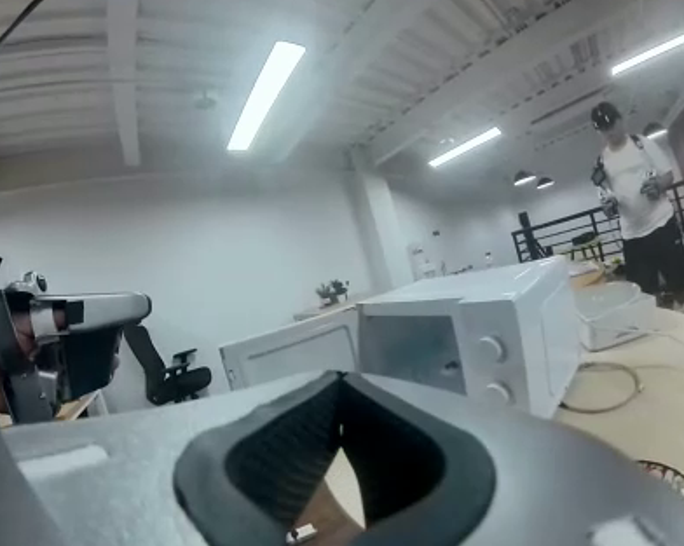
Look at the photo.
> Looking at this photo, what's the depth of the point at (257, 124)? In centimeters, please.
179.8 centimeters from the camera.
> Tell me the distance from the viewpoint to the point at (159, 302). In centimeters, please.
240.6 centimeters from the camera.
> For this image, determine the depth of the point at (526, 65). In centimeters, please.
Roughly 186.8 centimeters.
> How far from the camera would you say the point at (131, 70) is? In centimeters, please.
Estimated at 121.6 centimeters.
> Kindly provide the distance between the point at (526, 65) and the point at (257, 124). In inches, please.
Around 105.9 inches, point to point.
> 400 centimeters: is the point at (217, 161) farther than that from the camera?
no
